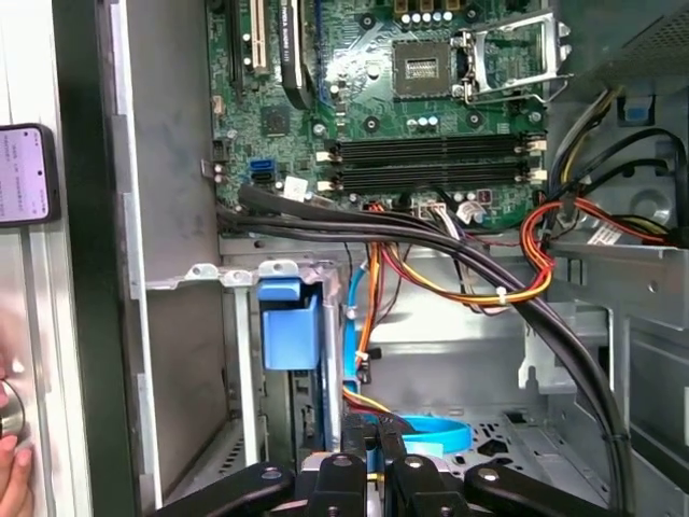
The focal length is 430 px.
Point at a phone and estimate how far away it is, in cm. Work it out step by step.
Location: (29, 193)
Edges: (30, 124), (30, 224)
Span in pixels = 224 - 124 = 100 px
Actual span ≈ 7.9 cm
Distance from the camera = focal length × actual span / span in pixels = 430 × 7.9 / 100 = 34.0 cm
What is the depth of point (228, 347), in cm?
34.6
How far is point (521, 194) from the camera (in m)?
0.311
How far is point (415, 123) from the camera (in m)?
0.313
